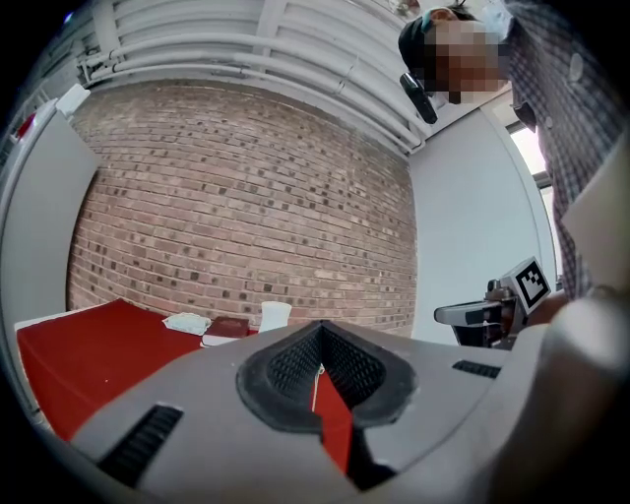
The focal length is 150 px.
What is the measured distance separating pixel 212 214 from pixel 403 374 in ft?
2.90

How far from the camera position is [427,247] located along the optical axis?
4.065ft

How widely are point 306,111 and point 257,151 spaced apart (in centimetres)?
66.6

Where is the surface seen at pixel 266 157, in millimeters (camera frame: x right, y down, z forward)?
(-320, -586, 821)

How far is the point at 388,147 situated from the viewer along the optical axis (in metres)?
1.40

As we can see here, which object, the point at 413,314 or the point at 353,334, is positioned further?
the point at 413,314

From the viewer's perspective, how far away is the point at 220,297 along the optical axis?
64.1cm

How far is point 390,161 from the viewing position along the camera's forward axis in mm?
1353

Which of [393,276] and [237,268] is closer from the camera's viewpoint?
[237,268]

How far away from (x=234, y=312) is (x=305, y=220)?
2.107ft

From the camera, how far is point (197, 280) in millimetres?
606

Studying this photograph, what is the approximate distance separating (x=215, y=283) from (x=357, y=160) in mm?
1353

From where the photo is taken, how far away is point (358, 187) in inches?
43.03

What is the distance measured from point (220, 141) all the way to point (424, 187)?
186.8cm

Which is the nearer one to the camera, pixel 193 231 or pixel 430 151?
pixel 193 231

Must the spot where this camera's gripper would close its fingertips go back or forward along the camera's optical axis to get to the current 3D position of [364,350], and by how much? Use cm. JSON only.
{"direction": "back", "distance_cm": 5.1}

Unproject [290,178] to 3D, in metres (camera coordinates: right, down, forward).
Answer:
(-0.165, -0.448, 0.871)

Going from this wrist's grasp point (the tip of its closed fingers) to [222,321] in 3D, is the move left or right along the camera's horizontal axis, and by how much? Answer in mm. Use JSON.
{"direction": "left", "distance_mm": 423}

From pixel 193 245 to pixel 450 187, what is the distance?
2.03 metres

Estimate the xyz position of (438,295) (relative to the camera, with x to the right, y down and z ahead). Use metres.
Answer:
(1.066, 0.404, 1.066)

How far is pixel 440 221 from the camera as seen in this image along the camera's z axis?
115.7cm

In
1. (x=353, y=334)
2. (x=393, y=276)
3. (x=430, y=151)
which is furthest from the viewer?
(x=430, y=151)

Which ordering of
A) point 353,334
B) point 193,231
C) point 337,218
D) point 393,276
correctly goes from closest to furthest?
point 353,334, point 193,231, point 337,218, point 393,276

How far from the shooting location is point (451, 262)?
1023 millimetres

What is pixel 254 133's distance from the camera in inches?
31.54

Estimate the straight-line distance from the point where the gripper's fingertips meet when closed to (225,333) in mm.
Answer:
554

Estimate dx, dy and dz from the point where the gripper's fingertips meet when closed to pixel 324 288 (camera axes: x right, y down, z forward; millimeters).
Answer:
(35, 181, 764)
